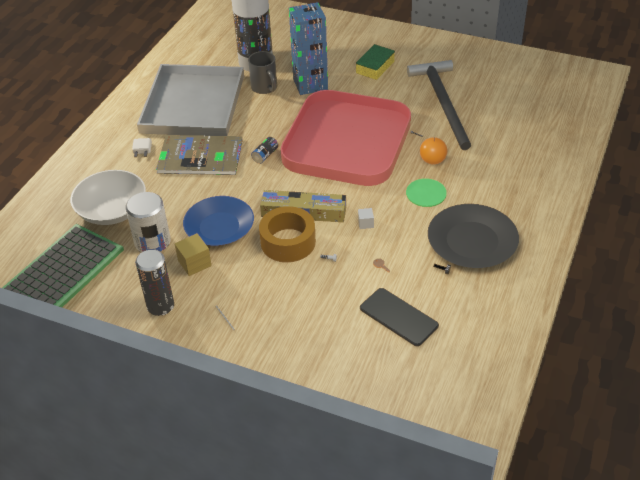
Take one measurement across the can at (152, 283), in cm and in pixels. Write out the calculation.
Physical span ~ 5.1 cm
Edge pixels: (141, 286), (168, 279)
Span in the image = sqrt((168 - 141)**2 + (286 - 279)**2) = 28 px
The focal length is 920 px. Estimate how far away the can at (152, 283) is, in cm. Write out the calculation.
Distance from the camera = focal length * physical span / span in the image = 920 * 5.1 / 28 = 167.6 cm
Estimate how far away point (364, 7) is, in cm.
375.4
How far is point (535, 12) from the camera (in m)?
3.686
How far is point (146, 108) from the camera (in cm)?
216.7
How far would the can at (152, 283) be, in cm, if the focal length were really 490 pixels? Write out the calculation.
Distance from the camera = focal length * physical span / span in the image = 490 * 5.1 / 28 = 89.2 cm
